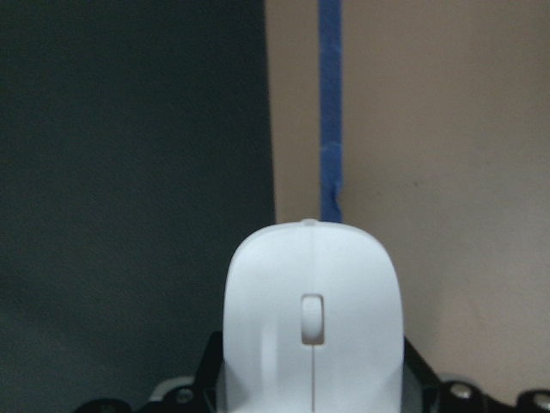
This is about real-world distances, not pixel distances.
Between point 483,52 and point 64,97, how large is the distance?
0.187 meters

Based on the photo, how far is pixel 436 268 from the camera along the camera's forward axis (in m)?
0.192

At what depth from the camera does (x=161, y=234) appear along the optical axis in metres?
0.183

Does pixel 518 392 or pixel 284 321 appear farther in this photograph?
pixel 518 392

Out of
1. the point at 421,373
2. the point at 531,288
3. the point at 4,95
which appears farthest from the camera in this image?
the point at 531,288

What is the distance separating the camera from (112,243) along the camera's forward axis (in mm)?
182

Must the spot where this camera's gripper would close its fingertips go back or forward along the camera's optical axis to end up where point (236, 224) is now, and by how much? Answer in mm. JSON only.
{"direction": "forward", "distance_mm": 25}

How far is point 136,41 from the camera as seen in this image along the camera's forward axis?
0.564ft

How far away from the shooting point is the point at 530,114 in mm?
184

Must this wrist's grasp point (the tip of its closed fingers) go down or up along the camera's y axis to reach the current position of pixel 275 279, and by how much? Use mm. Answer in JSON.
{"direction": "up", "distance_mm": 36}

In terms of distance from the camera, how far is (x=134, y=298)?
186mm

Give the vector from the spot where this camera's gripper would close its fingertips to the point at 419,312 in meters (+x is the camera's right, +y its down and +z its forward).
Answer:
(0.058, -0.006, 0.036)

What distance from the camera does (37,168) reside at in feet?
0.577

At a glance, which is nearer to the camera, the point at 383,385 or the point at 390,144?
the point at 383,385

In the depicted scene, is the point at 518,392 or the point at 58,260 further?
the point at 518,392

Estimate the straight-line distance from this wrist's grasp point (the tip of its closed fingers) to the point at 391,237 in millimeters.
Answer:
68

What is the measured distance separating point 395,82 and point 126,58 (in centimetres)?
11.9

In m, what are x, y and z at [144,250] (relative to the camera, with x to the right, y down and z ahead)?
(-0.063, 0.022, 0.183)

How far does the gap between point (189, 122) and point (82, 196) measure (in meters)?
0.058

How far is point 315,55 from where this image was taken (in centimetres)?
17.6

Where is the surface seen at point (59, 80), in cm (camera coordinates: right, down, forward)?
(-9.6, -5.4, 17.2)

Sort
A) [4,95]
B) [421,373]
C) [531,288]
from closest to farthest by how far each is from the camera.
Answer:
1. [421,373]
2. [4,95]
3. [531,288]

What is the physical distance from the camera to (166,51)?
17.3cm

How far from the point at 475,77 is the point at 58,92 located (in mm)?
186

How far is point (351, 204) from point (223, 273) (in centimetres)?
6.8

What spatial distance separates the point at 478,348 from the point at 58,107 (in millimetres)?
229

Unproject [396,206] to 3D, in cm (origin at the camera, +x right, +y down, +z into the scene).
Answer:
(5.5, 0.1, 18.7)
